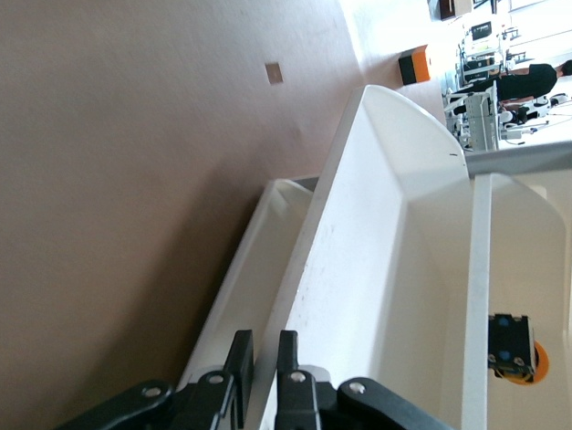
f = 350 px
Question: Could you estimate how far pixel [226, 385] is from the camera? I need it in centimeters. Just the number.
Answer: 11.5

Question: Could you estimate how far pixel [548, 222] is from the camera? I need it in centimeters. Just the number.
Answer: 30.1

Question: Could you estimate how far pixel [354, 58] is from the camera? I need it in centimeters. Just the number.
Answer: 63.8

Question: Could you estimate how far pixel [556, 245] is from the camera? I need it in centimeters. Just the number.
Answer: 32.0

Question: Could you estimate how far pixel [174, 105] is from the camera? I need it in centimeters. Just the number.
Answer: 30.3

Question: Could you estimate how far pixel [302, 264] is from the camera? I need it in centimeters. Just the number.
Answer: 17.6

